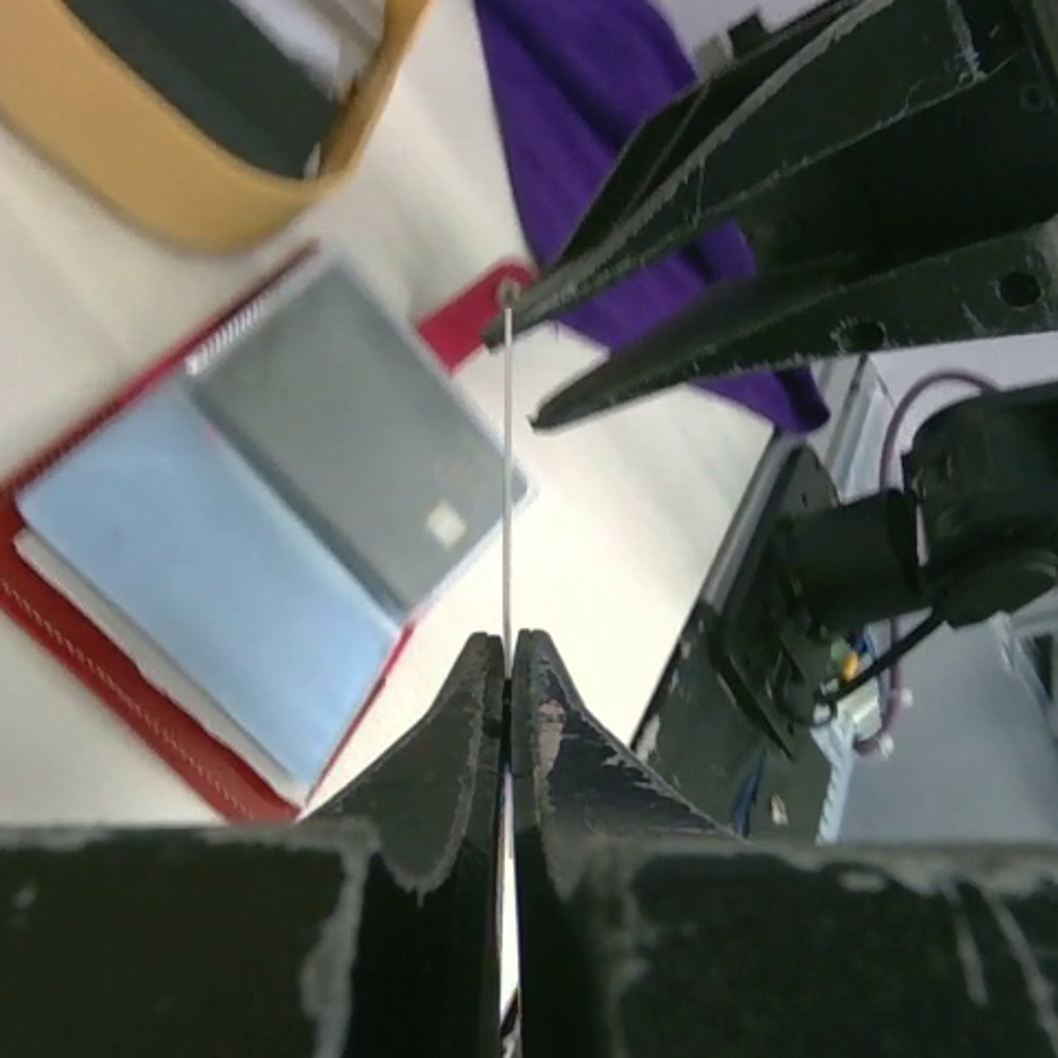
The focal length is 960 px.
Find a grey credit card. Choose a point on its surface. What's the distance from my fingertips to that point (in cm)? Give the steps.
Where the fingertips would meet: pixel (509, 652), depth ≈ 14.9 cm
Grey credit card: pixel (329, 395), depth ≈ 26.4 cm
Ahead = object depth − fingertip depth = 26.4 − 14.9 = 11.5 cm
Right of the fingertips ≈ -5.2 cm
Down from the fingertips ≈ -5.7 cm
Total distance = √(ahead² + right² + down²) = √(11.5² + (-5.2)² + (-5.7)²) = 13.8 cm
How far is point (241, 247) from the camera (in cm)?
27.2
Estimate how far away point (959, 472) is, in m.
0.40
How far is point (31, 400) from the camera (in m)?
0.22
